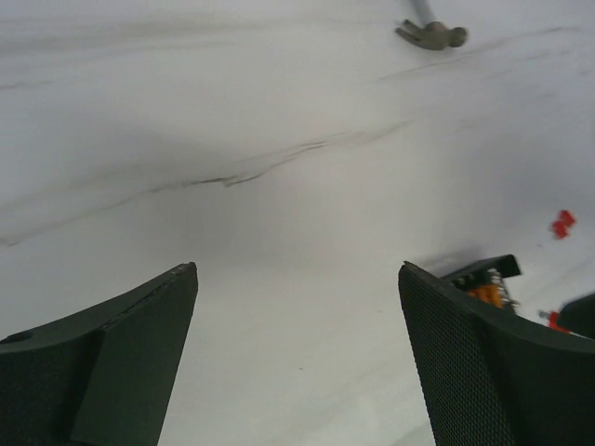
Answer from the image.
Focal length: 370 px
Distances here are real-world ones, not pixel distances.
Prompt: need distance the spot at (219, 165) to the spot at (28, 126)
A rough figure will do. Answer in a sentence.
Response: In the real scene, the spot at (219, 165) and the spot at (28, 126) are separated by 5 inches, point to point.

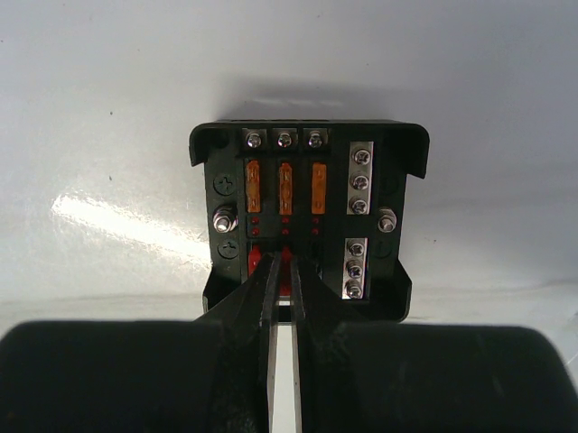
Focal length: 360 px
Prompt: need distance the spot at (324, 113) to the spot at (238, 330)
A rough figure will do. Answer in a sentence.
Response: In the real scene, the spot at (324, 113) and the spot at (238, 330) are separated by 4 inches, point to point.

